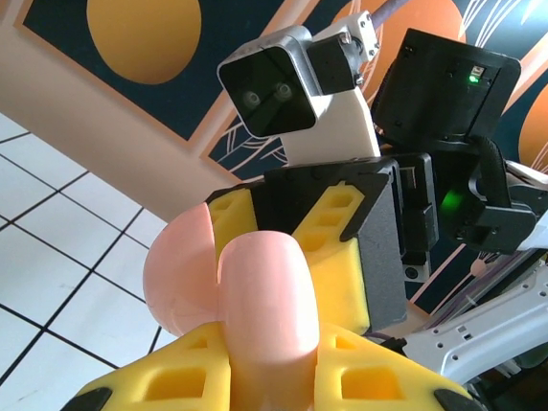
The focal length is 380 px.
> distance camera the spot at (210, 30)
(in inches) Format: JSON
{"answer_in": 23.1}
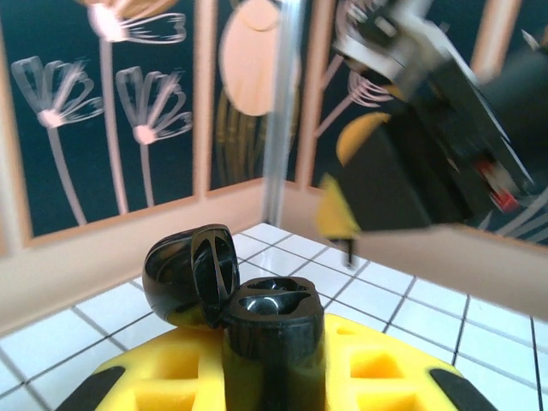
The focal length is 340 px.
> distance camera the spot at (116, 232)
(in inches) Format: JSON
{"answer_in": 23.0}
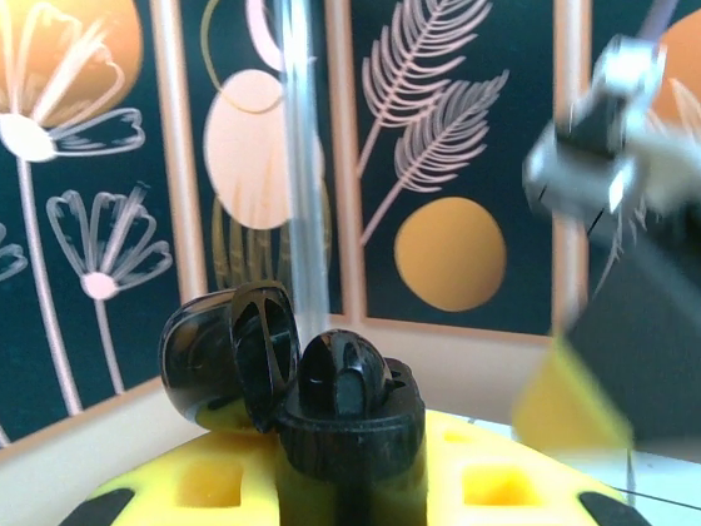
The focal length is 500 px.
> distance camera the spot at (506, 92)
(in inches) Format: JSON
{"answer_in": 27.1}
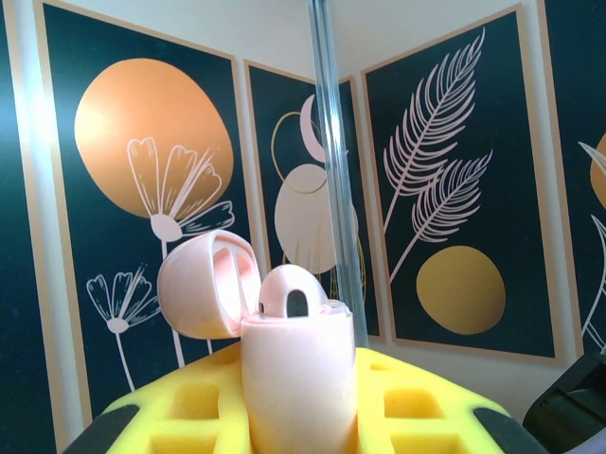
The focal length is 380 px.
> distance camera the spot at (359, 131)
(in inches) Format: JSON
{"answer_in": 34.4}
